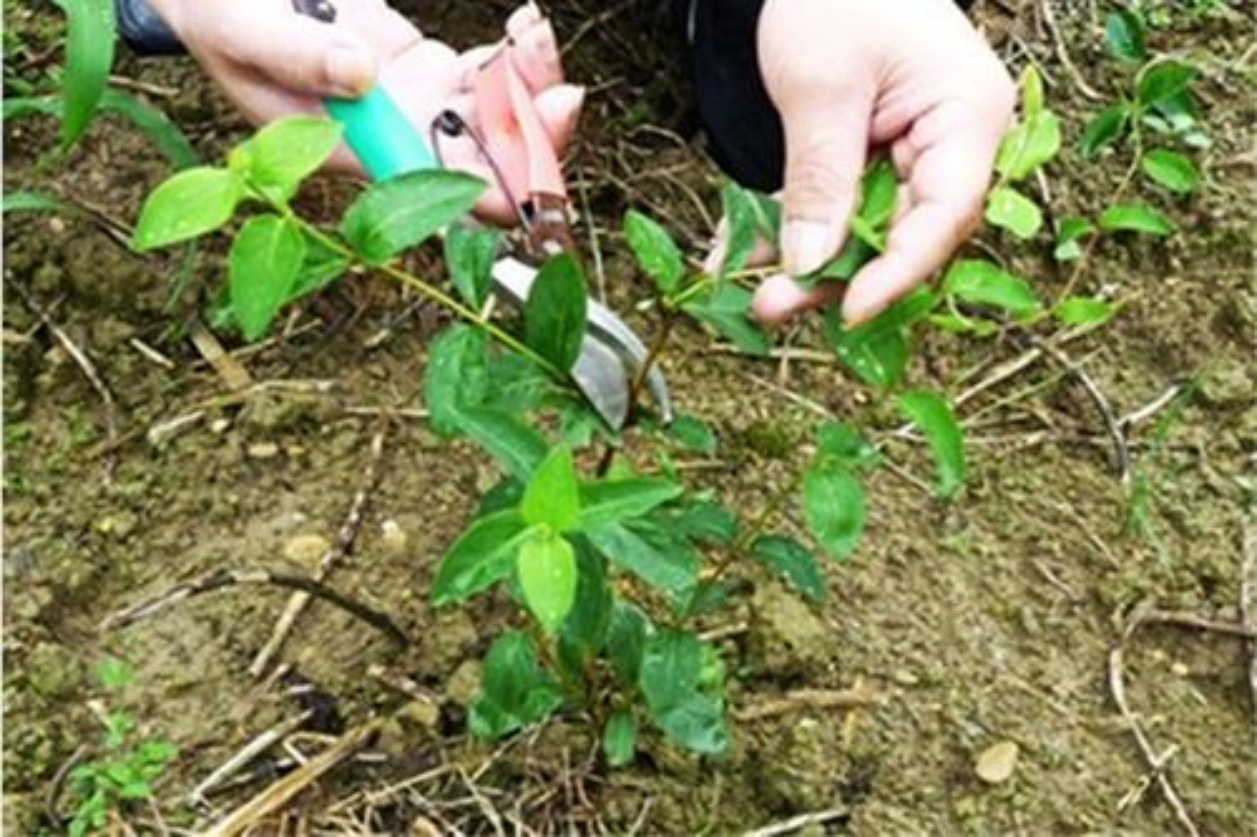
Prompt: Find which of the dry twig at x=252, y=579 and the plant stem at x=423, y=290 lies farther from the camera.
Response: the dry twig

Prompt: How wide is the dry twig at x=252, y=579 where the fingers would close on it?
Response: about 0.4cm

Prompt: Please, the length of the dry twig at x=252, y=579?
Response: about 10.0cm

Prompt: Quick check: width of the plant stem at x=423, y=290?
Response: about 0.3cm

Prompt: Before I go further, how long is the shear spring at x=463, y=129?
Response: about 5.1cm

